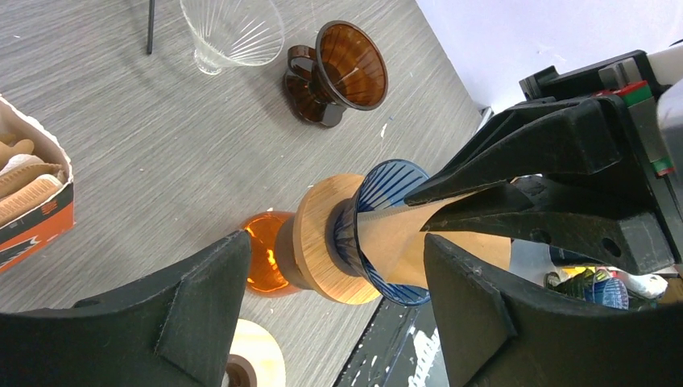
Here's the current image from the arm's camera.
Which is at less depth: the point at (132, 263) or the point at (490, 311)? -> The point at (490, 311).
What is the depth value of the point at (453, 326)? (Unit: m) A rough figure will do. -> Its depth is about 0.11 m.
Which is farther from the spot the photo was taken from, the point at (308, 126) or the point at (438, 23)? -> Looks like the point at (438, 23).
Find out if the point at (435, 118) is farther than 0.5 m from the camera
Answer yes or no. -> Yes.
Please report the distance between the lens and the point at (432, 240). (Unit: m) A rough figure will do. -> 0.13 m, roughly.
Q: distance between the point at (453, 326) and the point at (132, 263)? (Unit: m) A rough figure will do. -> Just about 0.28 m.
